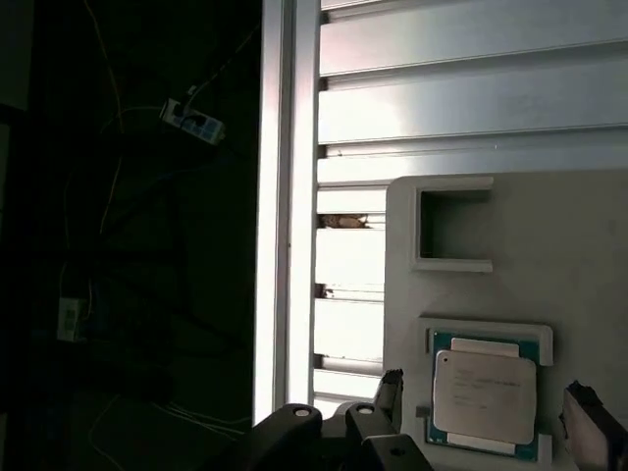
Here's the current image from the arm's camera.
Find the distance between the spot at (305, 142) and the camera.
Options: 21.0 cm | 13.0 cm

21.0 cm

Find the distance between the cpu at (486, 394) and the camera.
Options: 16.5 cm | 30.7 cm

16.5 cm

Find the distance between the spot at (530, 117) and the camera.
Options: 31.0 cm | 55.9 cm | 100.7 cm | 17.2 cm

17.2 cm

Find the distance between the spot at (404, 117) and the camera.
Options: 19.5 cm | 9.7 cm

19.5 cm

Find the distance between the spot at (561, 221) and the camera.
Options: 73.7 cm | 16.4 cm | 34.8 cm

16.4 cm

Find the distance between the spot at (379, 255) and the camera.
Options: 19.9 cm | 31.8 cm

19.9 cm

